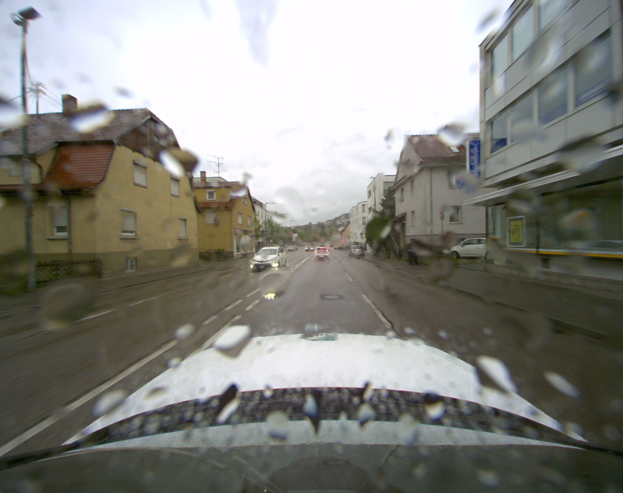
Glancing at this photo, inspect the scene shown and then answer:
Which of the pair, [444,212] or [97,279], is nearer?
[97,279]

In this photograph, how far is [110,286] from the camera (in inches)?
387

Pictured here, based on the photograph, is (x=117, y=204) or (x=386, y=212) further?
(x=386, y=212)

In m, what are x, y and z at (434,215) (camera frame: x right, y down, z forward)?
(9.58, -2.37, 18.79)

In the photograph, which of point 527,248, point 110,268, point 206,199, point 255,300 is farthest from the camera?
point 206,199

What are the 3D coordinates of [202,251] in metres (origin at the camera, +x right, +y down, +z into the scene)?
(-14.03, 0.78, 28.94)

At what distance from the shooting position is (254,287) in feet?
27.6

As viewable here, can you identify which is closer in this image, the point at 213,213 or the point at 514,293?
the point at 514,293

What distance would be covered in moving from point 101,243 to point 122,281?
2.66 m

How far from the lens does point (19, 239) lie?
38.9 ft

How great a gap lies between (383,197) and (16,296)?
107 feet

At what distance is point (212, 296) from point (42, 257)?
37.2 feet

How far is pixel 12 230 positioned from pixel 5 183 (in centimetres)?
235

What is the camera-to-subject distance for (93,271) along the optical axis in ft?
36.6

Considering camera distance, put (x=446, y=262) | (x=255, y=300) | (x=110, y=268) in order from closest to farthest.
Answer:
(x=255, y=300) < (x=110, y=268) < (x=446, y=262)

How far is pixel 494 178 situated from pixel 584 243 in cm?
469

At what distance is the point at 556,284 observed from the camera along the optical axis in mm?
7551

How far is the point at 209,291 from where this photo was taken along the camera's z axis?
8.31 m

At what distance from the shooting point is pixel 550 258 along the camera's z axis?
8.49 meters

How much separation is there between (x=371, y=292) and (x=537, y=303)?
13.1ft

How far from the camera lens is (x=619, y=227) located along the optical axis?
6.60 m

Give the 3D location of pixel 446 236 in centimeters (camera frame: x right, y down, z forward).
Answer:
(1050, -69, 1870)

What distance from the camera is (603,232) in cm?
716
